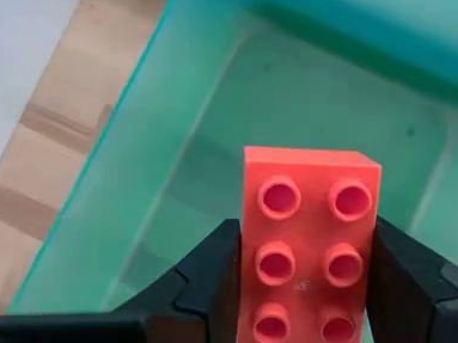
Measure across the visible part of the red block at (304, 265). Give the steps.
Actual span ≈ 2.8 cm
Opposite edges: (242, 263), (366, 268)
Span in pixels = √((366 − 242)² + (268 − 263)²) = 124 px
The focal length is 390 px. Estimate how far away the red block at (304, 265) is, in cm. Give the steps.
Distance = focal length × actual span ÷ span in pixels = 390 × 2.8 ÷ 124 = 8.8 cm
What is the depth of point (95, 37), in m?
0.186
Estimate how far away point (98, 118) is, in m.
0.183
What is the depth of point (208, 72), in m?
0.173
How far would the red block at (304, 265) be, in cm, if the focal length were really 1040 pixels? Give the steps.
Distance = focal length × actual span ÷ span in pixels = 1040 × 2.8 ÷ 124 = 23.5 cm
